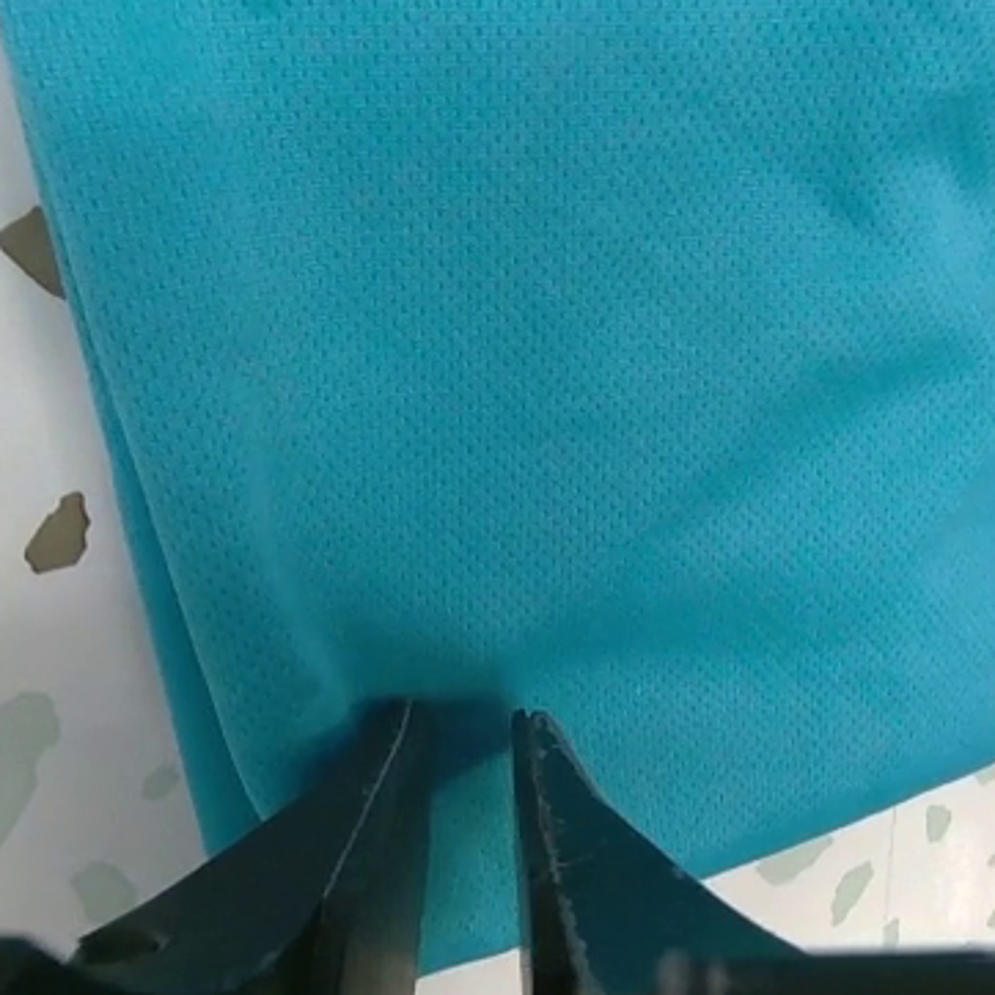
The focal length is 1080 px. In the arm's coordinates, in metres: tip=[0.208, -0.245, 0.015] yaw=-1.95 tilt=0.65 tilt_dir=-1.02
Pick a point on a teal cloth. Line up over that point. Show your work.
Teal cloth: at (688, 320)
Where the gripper would land: (460, 719)
Offset right in the image ≈ 0.031 m
Offset up in the image ≈ 0.054 m
Image right, in the arm's axes = (cos(yaw), sin(yaw)) = (cos(-1.95), sin(-1.95)) = (-0.370, -0.929)
Image up, in the arm's axes = (-sin(yaw), cos(yaw)) = (0.929, -0.370)
Move = offset right × image right + offset up × image up = 0.031 × (-0.370, -0.929) + 0.054 × (0.929, -0.370) = (0.039, -0.049) m
Goal = tip + move = (0.208, -0.245) + (0.039, -0.049) = (0.247, -0.294) m
Distance to move = √(0.039² + (-0.049)²) = 0.063 m
Lined up to begin with (within 0.02 m)? 0.063 ≥ 0.02, so no
